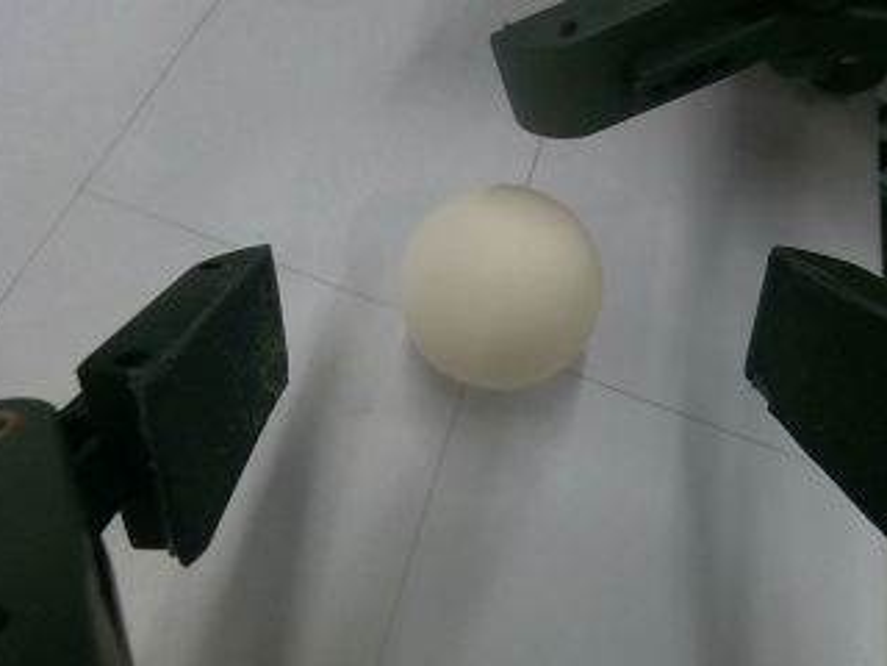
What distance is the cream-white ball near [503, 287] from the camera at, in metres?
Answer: 0.106 m
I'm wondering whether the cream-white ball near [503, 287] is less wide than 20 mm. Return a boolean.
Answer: false
